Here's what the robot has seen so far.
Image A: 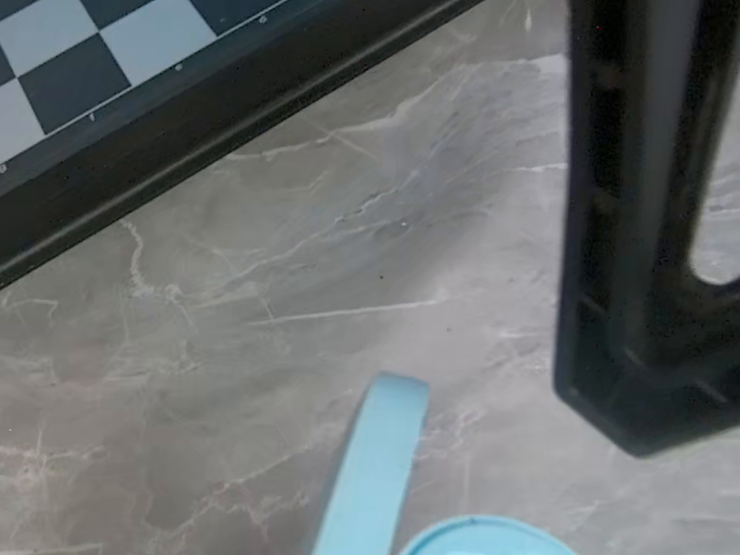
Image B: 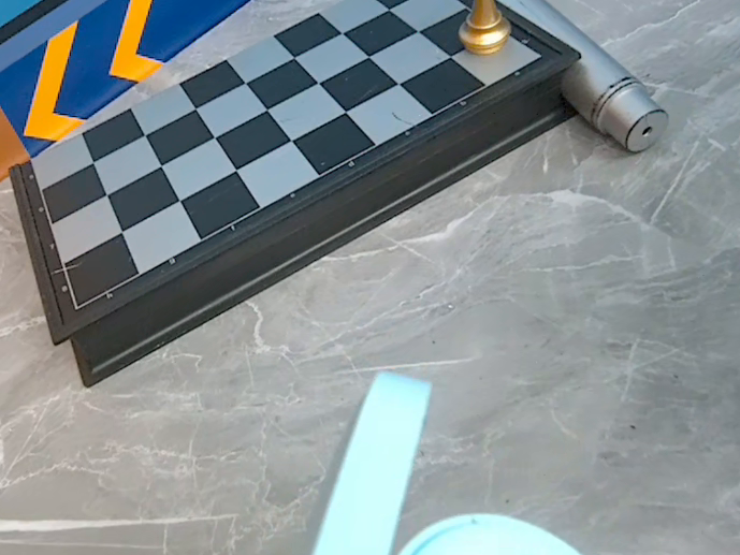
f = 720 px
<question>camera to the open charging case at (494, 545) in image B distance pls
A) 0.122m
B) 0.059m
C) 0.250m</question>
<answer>A)</answer>
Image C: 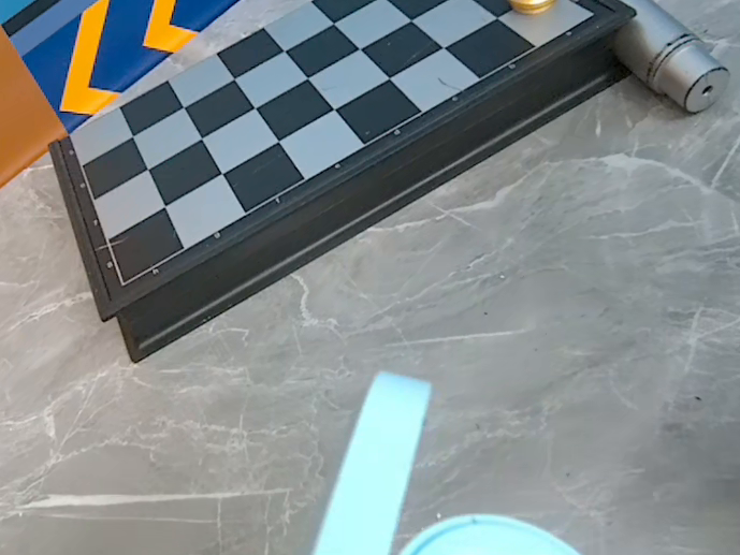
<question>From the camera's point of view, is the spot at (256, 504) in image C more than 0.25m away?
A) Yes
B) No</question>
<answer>A)</answer>
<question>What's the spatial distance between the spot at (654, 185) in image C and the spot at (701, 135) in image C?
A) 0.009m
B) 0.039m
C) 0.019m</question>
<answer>B)</answer>
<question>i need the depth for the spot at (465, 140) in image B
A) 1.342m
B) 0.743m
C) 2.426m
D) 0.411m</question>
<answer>D)</answer>
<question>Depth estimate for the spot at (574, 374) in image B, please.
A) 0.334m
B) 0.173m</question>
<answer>A)</answer>
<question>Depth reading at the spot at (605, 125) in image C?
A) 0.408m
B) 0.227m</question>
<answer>A)</answer>
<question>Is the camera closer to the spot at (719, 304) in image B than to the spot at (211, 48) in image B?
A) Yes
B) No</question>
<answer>A)</answer>
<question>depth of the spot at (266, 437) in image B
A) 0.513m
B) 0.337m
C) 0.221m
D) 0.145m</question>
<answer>B)</answer>
